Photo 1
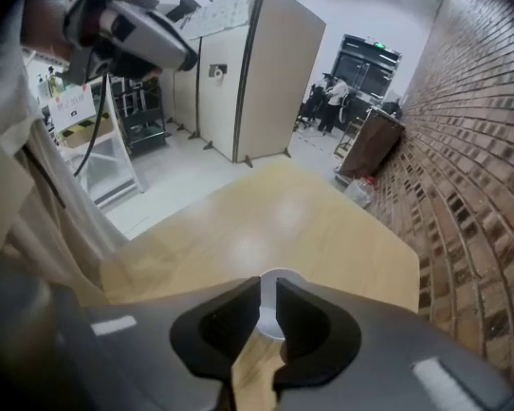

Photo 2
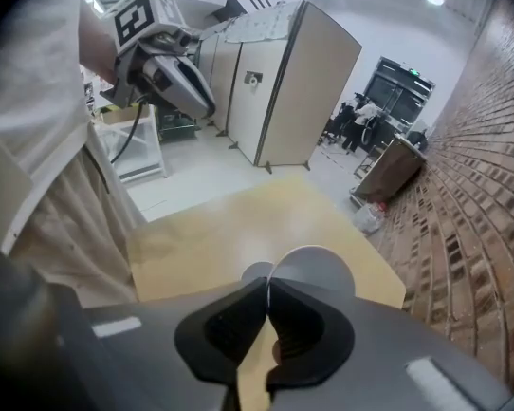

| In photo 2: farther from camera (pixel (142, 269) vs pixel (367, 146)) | pixel (367, 146) |
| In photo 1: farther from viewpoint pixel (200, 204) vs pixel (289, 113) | pixel (289, 113) |
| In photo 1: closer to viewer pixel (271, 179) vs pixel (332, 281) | pixel (332, 281) |
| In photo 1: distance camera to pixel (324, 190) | 42cm |
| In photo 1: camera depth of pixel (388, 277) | 25cm |
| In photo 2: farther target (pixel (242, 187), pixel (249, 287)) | pixel (242, 187) |
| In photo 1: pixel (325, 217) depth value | 35cm |
